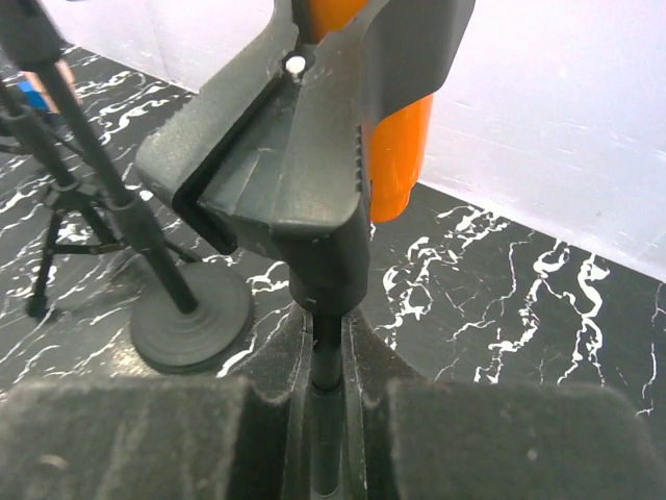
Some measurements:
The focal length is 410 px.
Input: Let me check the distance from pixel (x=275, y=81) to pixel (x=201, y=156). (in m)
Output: 0.020 meters.
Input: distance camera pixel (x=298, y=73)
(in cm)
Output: 7.2 centimeters.
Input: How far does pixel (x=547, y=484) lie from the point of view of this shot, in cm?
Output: 2.9 centimeters.
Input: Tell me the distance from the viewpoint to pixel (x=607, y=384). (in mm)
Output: 321 millimeters.
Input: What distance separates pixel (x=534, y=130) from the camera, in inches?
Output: 14.3 inches.
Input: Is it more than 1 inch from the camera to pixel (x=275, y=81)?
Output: Yes.
